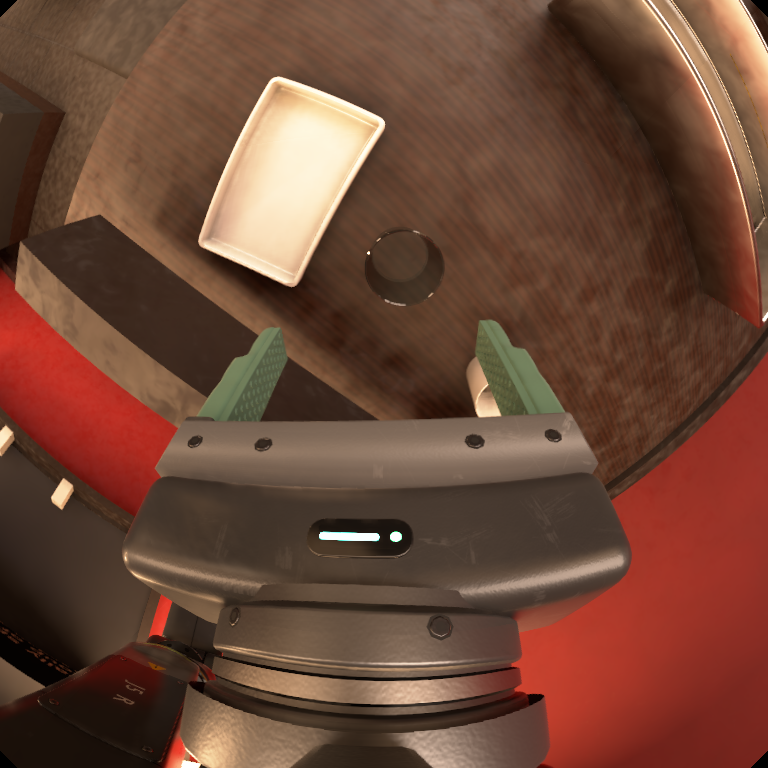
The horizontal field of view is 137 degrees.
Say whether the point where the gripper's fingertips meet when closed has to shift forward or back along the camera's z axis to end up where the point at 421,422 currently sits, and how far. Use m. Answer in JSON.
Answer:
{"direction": "back", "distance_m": 0.085}

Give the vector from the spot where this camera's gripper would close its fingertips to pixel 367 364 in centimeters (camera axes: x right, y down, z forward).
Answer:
(-2.1, -0.4, 28.9)

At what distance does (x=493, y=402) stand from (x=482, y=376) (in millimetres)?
72

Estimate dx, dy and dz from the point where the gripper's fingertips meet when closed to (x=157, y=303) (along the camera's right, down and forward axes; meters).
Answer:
(-0.224, -0.057, 0.095)

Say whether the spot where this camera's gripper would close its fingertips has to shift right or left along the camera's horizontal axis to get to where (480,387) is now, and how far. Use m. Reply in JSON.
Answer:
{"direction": "right", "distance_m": 0.125}

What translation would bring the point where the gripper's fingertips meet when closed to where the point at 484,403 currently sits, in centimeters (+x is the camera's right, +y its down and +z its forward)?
(14.9, 5.1, 28.8)

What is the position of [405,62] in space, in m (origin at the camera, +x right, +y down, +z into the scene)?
(0.024, -0.358, 0.227)

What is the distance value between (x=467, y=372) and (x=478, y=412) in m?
0.067

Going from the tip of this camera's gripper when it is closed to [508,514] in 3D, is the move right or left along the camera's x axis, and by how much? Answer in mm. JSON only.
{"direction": "right", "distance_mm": 26}

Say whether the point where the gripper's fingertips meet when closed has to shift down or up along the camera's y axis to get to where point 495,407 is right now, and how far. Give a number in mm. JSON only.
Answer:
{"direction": "down", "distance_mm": 57}

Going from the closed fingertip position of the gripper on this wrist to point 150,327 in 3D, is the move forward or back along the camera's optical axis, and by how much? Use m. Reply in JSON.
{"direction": "forward", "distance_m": 0.073}

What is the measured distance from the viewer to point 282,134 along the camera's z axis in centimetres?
26.9

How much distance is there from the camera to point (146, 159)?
0.262 meters

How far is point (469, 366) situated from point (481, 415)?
0.244ft

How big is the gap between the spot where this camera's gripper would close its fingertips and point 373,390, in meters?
0.317

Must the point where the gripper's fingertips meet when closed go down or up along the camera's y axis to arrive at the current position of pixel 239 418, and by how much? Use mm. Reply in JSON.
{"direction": "down", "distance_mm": 36}

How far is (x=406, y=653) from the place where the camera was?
3.1 centimetres

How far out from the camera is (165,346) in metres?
0.239

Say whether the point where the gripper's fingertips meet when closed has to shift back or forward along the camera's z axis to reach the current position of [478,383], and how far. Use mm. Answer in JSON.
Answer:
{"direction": "forward", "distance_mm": 241}

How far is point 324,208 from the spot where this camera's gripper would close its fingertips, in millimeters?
249
